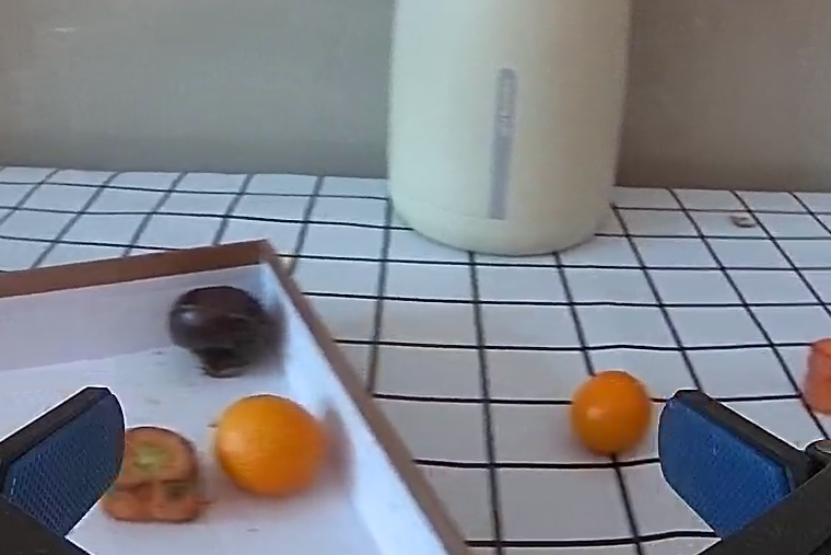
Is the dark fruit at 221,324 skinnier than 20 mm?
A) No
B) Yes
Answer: A
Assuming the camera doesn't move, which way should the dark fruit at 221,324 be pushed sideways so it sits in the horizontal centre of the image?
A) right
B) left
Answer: A
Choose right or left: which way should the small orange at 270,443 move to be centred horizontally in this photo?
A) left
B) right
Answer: B
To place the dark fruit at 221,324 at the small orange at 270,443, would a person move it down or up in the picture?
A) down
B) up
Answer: A
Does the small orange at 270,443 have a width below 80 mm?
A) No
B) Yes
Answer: B
